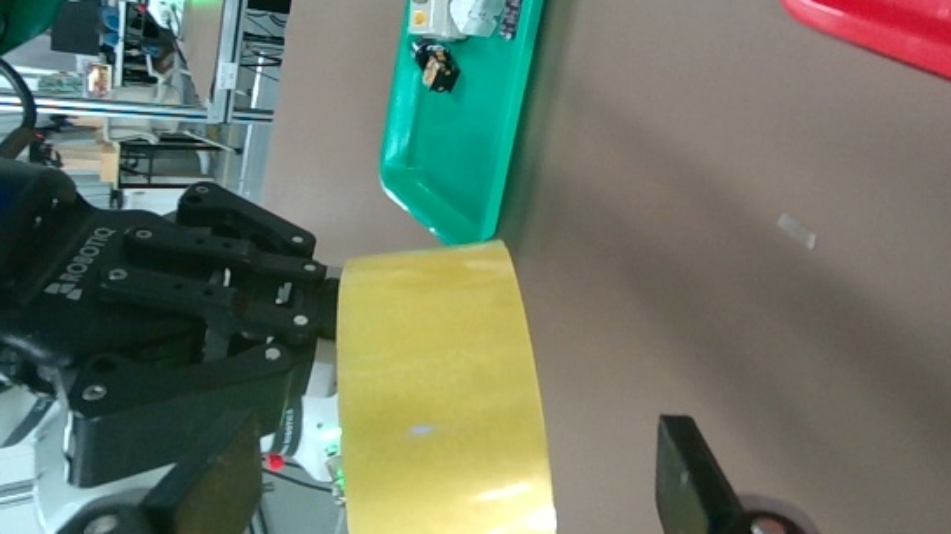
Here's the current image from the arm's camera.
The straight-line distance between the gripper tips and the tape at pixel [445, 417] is 0.013 m.
